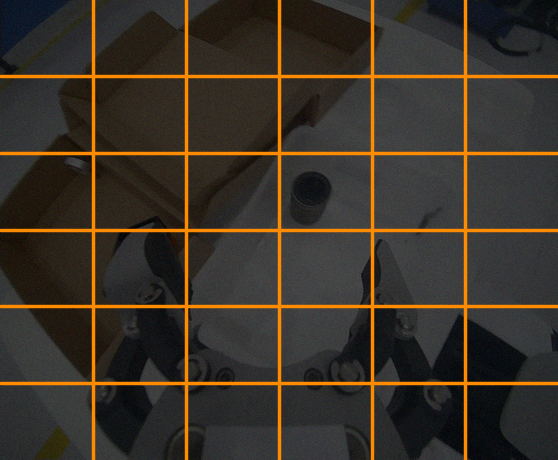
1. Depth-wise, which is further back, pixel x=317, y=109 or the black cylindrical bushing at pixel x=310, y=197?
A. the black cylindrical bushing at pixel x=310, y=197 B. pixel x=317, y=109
B. pixel x=317, y=109
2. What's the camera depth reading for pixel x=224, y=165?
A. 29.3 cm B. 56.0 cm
A. 29.3 cm
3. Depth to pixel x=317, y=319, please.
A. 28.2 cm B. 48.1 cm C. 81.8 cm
A. 28.2 cm
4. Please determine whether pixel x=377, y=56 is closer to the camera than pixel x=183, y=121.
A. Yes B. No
B. No
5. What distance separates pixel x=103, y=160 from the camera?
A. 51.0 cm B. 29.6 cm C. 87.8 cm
B. 29.6 cm
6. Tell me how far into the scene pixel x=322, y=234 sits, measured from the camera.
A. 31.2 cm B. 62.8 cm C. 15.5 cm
A. 31.2 cm
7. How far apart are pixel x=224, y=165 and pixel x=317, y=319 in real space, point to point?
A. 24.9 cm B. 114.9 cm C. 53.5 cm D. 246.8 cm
A. 24.9 cm
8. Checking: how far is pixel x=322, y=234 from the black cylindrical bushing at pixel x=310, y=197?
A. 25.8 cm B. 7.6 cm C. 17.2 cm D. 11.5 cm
B. 7.6 cm
